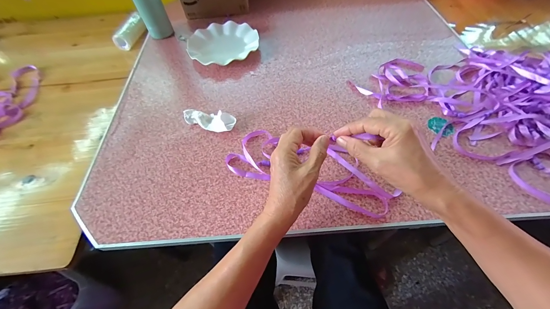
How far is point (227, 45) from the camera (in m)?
0.607
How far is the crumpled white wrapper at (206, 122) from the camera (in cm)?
47.6
